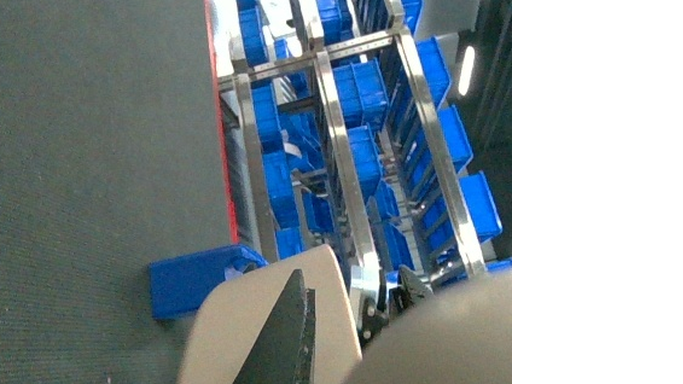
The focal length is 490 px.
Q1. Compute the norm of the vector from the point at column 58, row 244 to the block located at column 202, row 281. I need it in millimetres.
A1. Approximately 111 mm.

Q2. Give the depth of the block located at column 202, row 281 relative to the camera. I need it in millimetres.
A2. I'd say 384 mm.

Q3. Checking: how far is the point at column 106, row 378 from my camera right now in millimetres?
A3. Approximately 342 mm.

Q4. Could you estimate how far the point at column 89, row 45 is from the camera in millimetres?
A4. I'd say 412 mm.

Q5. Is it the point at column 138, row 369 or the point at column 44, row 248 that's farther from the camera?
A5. The more distant is the point at column 138, row 369.

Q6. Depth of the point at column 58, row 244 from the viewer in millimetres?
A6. Around 318 mm.

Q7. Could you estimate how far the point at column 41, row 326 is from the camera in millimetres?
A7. Around 290 mm.

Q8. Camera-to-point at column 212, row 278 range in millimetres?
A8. 379 mm from the camera.

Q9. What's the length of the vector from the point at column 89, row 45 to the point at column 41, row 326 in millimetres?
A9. roughly 235 mm

